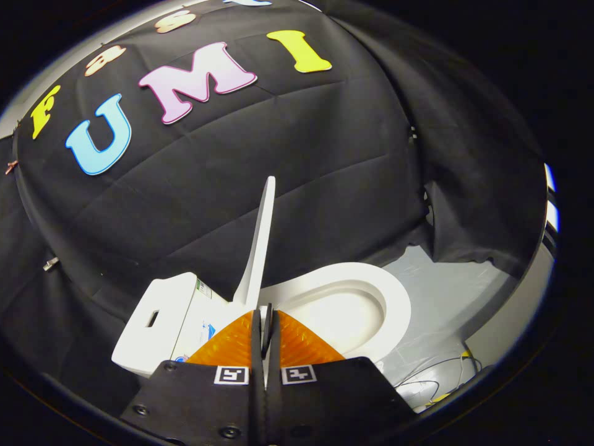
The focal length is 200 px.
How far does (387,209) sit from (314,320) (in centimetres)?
65.8

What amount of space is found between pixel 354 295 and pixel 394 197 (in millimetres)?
593

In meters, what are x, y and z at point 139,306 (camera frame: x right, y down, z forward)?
(-0.414, 0.258, 0.378)

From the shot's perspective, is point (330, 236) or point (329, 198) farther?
point (330, 236)

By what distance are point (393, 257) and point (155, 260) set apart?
3.747ft

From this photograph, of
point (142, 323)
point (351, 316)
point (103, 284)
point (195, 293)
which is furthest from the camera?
point (103, 284)

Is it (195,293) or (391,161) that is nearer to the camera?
(195,293)

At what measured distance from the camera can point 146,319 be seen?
0.333 metres

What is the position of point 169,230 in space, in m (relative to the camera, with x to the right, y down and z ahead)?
(-0.466, 0.029, 0.643)

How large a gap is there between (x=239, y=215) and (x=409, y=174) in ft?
2.683

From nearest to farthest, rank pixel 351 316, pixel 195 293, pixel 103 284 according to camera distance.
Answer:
pixel 195 293
pixel 351 316
pixel 103 284

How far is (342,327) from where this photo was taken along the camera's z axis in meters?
0.481

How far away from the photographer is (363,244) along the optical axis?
92.8cm

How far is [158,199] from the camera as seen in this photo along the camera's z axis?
1.946ft

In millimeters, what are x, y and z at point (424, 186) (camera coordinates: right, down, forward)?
(694, -226, 925)

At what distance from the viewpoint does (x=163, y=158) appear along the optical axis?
55.2 cm

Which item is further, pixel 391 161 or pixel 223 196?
pixel 391 161

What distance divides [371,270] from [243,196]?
1.622ft

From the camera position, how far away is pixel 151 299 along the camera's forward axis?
408 mm

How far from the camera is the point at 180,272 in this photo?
0.711 m

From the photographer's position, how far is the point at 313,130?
0.666m

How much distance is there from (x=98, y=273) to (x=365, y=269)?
3.699 ft

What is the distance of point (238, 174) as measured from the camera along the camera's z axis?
0.655 metres
